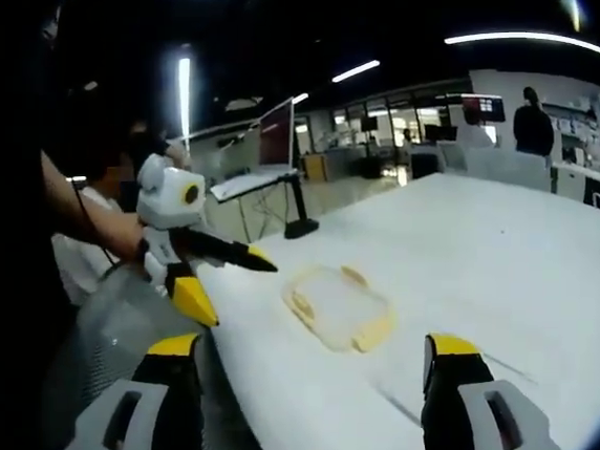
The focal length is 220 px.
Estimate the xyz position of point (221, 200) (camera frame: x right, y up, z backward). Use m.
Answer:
(-0.233, 0.073, -0.631)

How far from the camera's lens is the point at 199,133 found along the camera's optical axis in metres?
4.833

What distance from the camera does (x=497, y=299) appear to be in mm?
213

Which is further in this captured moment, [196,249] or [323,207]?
[323,207]

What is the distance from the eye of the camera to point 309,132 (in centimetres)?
533.0

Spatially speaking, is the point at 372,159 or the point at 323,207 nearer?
the point at 323,207

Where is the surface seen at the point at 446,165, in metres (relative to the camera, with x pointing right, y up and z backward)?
(1.536, 0.651, -1.922)

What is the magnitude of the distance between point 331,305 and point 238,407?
0.643 feet

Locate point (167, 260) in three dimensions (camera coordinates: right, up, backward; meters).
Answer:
(-0.128, -0.033, -0.184)

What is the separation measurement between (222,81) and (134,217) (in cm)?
445.9

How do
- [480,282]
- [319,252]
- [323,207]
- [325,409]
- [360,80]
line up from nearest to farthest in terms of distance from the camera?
[325,409], [480,282], [319,252], [323,207], [360,80]

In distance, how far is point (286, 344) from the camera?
0.257m

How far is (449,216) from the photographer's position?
1.664 feet

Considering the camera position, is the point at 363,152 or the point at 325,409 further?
the point at 363,152

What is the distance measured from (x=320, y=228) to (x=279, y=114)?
1.417 feet

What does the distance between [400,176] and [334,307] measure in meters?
4.456

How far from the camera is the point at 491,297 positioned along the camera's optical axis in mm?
222

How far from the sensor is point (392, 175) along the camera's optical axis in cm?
434.0

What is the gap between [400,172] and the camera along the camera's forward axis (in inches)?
170.49

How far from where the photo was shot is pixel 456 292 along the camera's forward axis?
0.858 ft

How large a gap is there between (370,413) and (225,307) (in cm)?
28.7

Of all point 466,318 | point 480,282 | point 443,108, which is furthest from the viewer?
point 443,108

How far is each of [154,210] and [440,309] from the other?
1.230 ft
